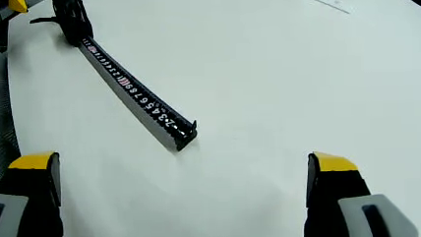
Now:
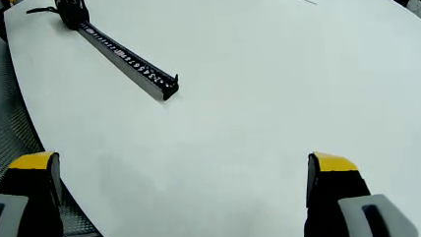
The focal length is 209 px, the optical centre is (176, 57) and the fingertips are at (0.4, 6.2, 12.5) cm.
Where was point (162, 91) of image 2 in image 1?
[171, 133]
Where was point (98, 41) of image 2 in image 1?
[100, 62]
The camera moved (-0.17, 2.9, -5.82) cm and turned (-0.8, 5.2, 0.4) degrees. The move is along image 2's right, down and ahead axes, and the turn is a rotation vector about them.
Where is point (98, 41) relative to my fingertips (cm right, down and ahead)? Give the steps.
Same point in image 1: (100, 62)
Lens distortion: small
Without the rotation = (100, 62) rotated by (0.8, -5.2, -0.4) degrees = (78, 60)
Parallax in x = 78 - 98 = -20 px
Pixels from centre = 78 - 176 = -98 px
Depth = (focal length * move right - pixels from centre * move ahead) / parallax = (209 * (-0.17) - (-98) * (-5.82)) / (-20) = (-35.53 - 570.36) / (-20) = -605.89 / (-20) = 30.3 cm
Right of the camera ≈ -11.9 cm
Down from the camera ≈ -2.4 cm
Offset = (right, down, depth) - fingertips = (-11.9, -2.4, 30.3) - (0.4, 6.2, 12.5) = (-12.3, -8.6, 17.8) cm
Between the fingers? no
